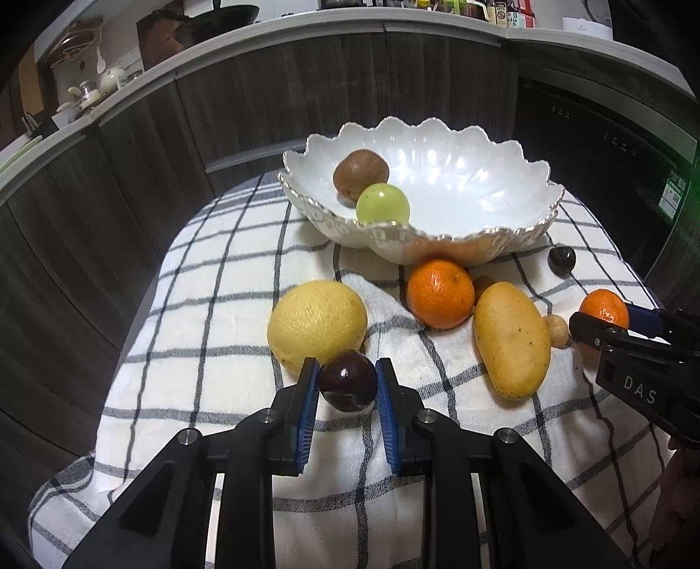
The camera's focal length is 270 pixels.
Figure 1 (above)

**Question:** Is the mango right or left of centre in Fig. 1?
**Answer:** Right

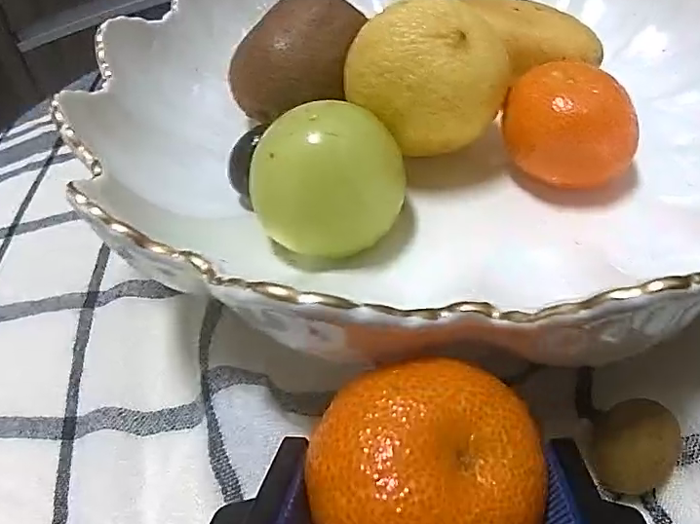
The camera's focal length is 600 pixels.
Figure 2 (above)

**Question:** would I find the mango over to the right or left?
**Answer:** Right

